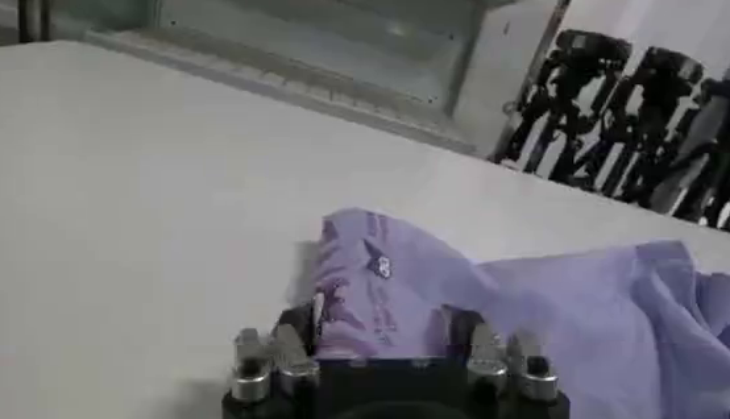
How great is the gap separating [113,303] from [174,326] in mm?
30

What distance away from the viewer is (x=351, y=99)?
1116mm

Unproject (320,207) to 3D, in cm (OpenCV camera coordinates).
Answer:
(-3.6, -0.2, 35.3)

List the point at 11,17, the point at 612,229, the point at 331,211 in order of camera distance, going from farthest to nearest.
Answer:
the point at 11,17 > the point at 612,229 > the point at 331,211

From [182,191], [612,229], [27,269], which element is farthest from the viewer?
[612,229]

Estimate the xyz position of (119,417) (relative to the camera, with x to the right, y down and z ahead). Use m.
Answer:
(-0.088, 0.074, 0.151)

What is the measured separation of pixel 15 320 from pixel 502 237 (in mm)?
366

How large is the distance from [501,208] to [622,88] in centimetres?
89.3

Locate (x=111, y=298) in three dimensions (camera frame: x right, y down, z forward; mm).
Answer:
(-118, 41, 198)

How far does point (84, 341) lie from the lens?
0.569 ft

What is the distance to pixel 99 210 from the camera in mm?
256

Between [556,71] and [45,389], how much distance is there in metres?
1.309

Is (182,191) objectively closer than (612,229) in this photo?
Yes

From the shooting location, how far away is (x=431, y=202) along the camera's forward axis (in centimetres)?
43.9

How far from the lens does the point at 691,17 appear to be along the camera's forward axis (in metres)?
1.560

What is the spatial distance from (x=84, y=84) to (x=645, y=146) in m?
1.384

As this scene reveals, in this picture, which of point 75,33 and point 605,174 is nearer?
point 75,33

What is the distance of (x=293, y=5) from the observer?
1232 millimetres

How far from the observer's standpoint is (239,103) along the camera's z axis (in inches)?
21.31

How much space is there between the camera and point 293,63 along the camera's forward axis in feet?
4.108

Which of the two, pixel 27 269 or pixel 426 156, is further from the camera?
pixel 426 156

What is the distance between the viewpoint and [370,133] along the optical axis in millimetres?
603

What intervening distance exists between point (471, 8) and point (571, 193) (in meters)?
0.824
